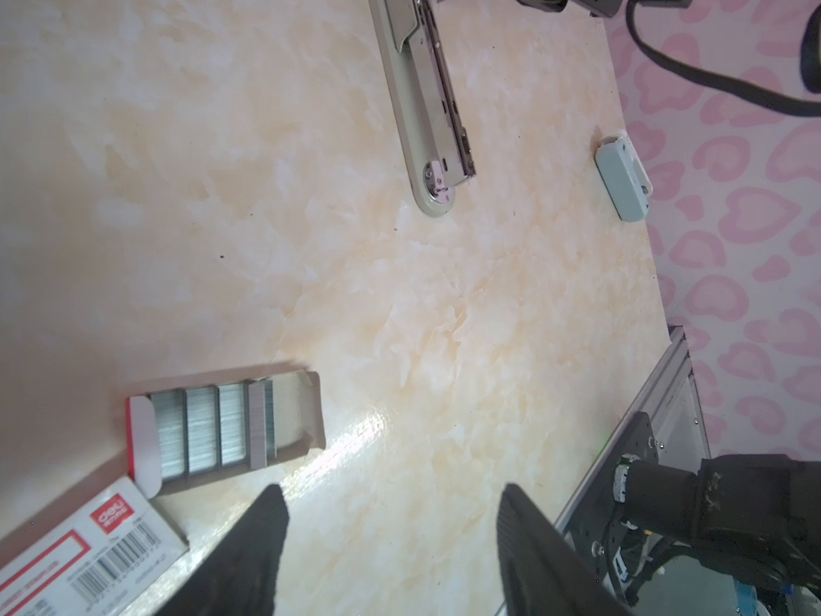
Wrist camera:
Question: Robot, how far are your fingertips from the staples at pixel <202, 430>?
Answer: Looks like 10.1 centimeters.

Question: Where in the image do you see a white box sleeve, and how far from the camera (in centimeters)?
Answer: <84, 554>, 12.5 centimeters

